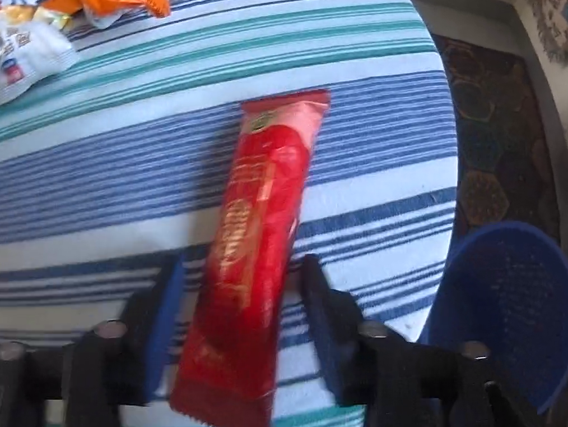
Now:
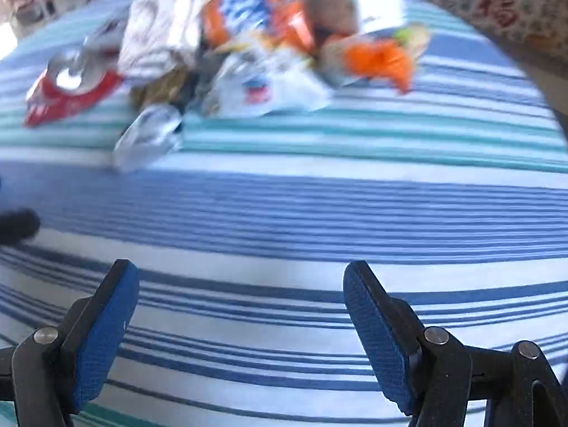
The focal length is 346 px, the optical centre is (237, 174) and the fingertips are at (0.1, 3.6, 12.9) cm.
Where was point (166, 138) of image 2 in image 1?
out of view
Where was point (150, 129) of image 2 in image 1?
out of view
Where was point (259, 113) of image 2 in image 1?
[23, 89]
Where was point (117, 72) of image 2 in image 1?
out of view
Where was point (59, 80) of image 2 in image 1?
out of view
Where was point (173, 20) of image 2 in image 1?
out of view
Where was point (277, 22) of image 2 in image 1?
out of view
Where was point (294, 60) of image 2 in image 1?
[38, 26]
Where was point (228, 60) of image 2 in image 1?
out of view
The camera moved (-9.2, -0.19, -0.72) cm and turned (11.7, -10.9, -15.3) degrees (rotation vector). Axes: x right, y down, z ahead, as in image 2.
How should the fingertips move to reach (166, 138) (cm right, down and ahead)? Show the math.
Match in image 1: out of view, so can't triangulate
Estimated depth ≈ 19.3 cm
Right of the camera = (x − centre x) × depth ÷ focal length = (166 − 237) × 19.3 ÷ 346 = -4.0 cm
Down from the camera = (y − centre y) × depth ÷ focal length = (138 − 174) × 19.3 ÷ 346 = -2.0 cm
From the fingertips = (right, down, depth) − fingertips = (-4.0, -2.0, 19.3) − (0.1, 3.6, 12.9) = (-4.1, -5.6, 6.4) cm
Is that point where the fingertips would close? no
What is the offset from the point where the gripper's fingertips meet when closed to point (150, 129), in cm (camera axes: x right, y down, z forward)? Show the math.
Match in image 1: out of view, so can't triangulate
Estimated depth ≈ 18.8 cm
Right of the camera ≈ -4.9 cm
Down from the camera ≈ -2.5 cm
From the fingertips = (right, down, depth) − fingertips = (-4.9, -2.5, 18.8) − (0.1, 3.6, 12.9) = (-5.0, -6.1, 5.9) cm
Is that point where the fingertips would close? no
